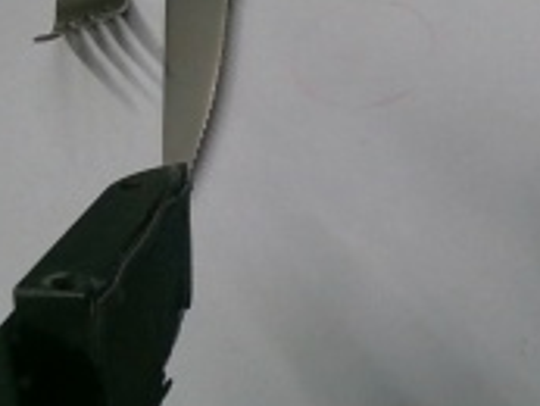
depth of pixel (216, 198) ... 0.168 m.
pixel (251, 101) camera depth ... 0.181 m.
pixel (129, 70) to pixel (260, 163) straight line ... 0.055 m.
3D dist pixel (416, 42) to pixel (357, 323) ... 0.080 m.
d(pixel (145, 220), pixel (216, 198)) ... 0.084 m.
